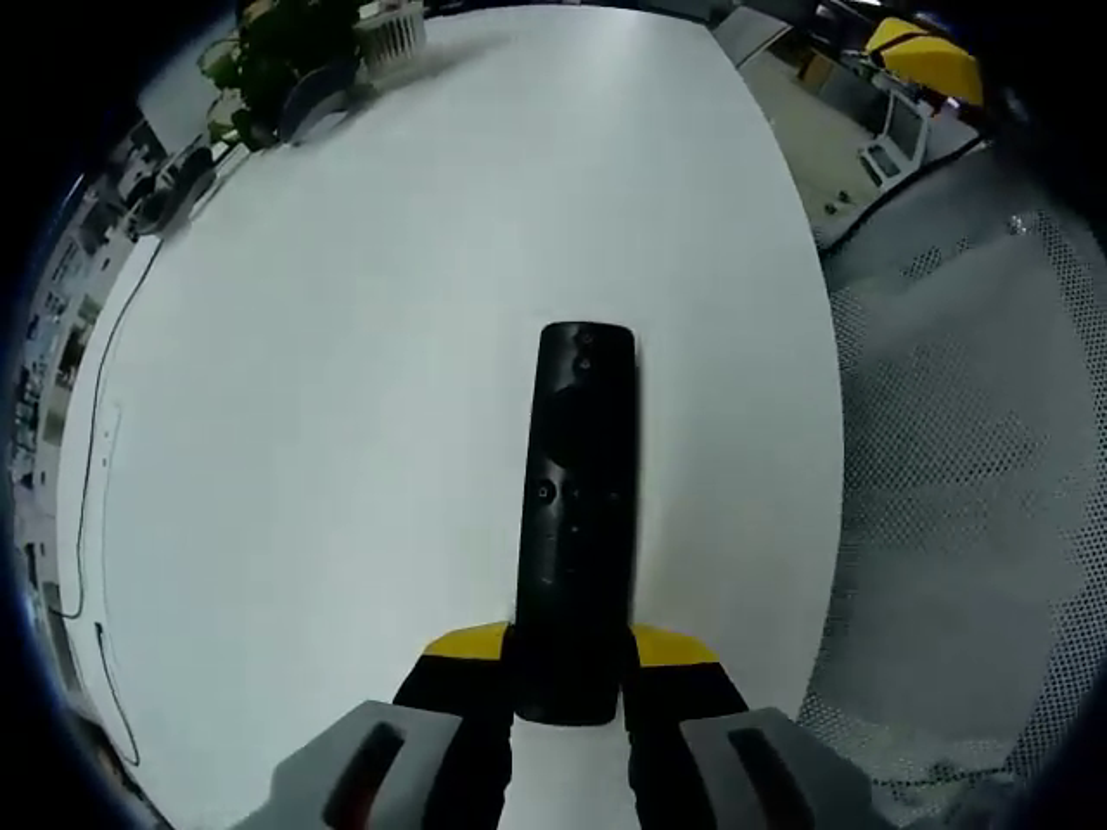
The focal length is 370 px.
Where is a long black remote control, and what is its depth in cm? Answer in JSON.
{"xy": [571, 635], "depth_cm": 10.1}
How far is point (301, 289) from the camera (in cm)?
15.8
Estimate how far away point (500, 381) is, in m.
0.146
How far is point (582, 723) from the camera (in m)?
0.093
